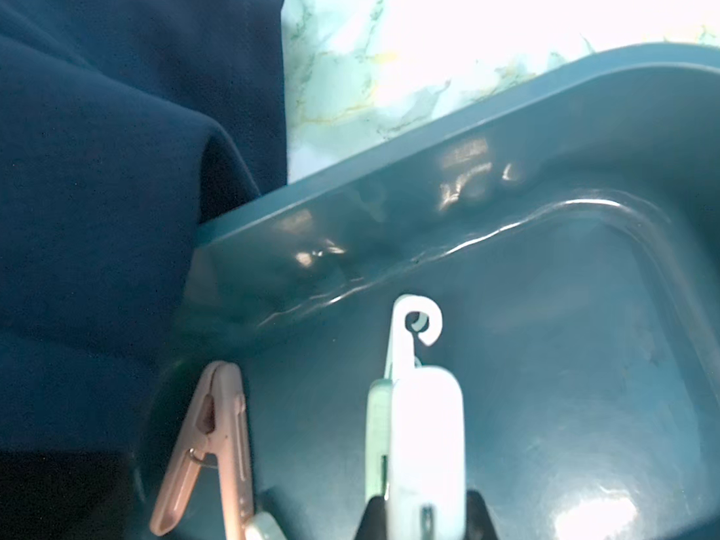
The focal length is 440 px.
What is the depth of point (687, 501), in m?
0.147
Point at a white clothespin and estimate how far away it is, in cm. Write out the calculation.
Position in the image: (426, 515)
Edge pixels: (388, 483), (464, 483)
Span in the image = 464 - 388 = 76 px
Real span ≈ 1.4 cm
Depth = focal length × real span / span in the image = 440 × 1.4 / 76 = 8.1 cm
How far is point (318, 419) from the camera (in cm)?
16.1
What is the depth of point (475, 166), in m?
0.122
